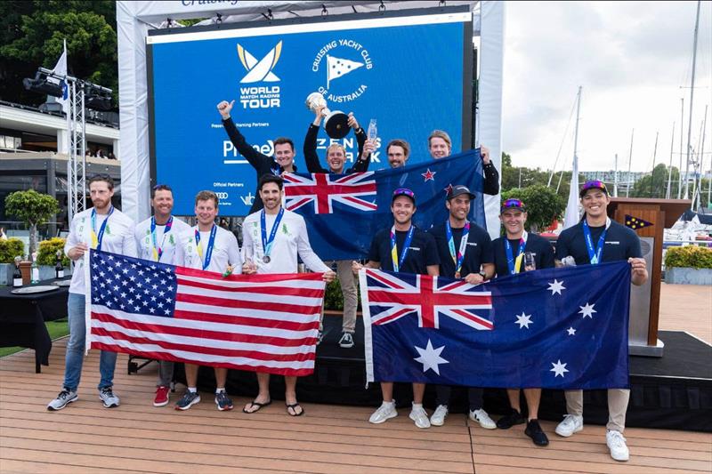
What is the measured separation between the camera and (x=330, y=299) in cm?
707

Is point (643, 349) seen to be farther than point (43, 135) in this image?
No

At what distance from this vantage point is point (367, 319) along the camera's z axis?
3945 mm

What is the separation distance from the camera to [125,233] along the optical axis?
4.32 m

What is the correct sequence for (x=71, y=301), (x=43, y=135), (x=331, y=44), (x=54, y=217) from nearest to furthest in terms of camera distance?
(x=71, y=301)
(x=331, y=44)
(x=54, y=217)
(x=43, y=135)

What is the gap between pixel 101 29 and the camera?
31.2 meters

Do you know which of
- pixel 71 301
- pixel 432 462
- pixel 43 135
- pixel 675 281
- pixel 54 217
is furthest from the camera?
pixel 43 135

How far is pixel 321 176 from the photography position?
4840 millimetres

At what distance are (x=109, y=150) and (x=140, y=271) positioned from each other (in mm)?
37935

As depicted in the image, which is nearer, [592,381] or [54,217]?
[592,381]

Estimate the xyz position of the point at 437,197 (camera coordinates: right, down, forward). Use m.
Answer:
(0.79, -0.38, 4.70)

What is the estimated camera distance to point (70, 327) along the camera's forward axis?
430 centimetres

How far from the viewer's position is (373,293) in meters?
3.91

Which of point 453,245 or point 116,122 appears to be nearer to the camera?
point 453,245

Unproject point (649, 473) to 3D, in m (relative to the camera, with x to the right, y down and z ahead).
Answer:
(1.95, 1.57, 3.23)

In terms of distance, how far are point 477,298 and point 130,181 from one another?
517cm

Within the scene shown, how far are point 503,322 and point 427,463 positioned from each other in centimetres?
118

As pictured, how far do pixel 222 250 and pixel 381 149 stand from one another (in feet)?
8.65

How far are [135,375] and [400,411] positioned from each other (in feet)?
9.60

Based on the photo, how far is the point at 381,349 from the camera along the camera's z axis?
395 centimetres

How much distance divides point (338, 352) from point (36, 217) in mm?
13552

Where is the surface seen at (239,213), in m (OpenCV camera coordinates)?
(-1.55, -0.31, 6.47)

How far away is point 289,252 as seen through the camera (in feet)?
13.7
